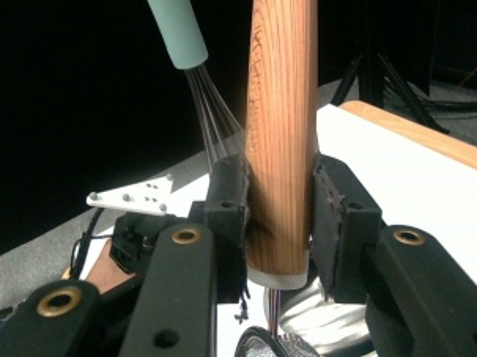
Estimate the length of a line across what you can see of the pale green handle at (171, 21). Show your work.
Physical size ≈ 1.9 cm
Opposite edges: (159, 26), (192, 13)
Size in pixels = √((192 - 159)² + (26 - 13)²) = 35 px
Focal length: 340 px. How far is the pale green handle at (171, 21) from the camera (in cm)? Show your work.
Distance = focal length · physical size / size in pixels = 340 · 1.9 / 35 = 18.5 cm
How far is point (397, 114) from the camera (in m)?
1.644
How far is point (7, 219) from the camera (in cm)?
126.6
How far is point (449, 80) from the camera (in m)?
1.644
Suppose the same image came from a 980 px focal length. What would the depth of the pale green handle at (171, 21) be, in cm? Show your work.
Distance = focal length · physical size / size in pixels = 980 · 1.9 / 35 = 53.2 cm
